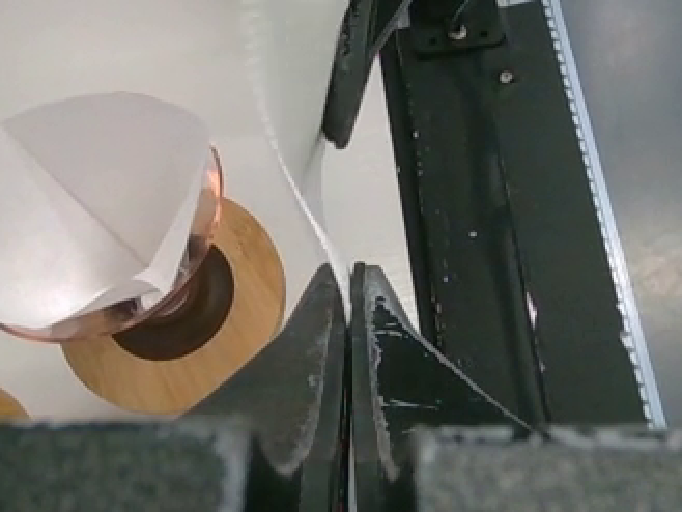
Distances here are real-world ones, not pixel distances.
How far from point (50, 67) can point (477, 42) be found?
354mm

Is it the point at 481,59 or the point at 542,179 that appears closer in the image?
the point at 542,179

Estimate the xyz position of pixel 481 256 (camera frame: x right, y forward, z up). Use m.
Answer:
(0.097, 0.558, 0.001)

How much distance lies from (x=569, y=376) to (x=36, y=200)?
33.9cm

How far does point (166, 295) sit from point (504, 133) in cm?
34.8

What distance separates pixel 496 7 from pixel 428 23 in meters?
0.056

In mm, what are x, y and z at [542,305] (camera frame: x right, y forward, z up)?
(133, 538, -32)

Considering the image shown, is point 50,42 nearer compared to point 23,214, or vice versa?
point 23,214

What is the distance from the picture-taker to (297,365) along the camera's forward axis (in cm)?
9.9

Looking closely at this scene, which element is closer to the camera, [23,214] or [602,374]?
[23,214]

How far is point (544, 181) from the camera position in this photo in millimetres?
570

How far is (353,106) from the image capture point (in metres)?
0.168

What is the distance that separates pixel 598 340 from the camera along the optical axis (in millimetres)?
524

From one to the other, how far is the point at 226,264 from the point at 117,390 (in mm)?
82

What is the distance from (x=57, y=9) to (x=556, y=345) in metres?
0.502

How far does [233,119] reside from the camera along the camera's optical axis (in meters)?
0.628

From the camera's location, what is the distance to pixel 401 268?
566 millimetres

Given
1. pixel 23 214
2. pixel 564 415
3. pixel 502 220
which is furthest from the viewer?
pixel 502 220

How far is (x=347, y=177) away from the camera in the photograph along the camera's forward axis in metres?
0.598

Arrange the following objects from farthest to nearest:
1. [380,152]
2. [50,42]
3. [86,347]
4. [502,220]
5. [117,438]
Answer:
[50,42] → [380,152] → [502,220] → [86,347] → [117,438]

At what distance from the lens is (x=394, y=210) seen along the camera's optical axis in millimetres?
582

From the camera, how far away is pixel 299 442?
7.5 cm

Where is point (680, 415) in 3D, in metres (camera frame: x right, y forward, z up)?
(0.210, 0.502, -0.098)
